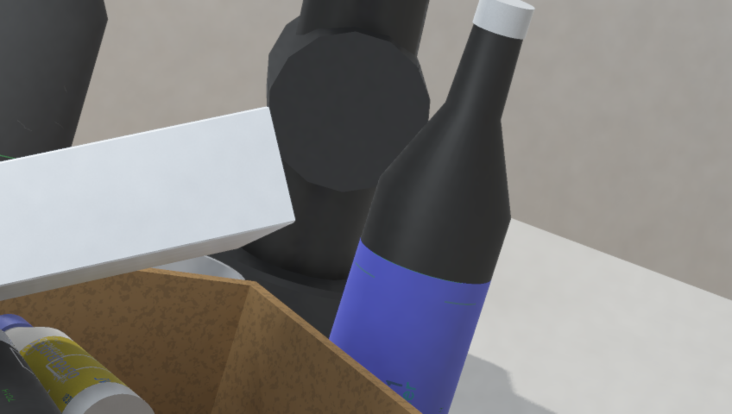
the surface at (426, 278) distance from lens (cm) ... 161
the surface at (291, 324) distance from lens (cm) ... 156
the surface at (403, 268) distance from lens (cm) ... 161
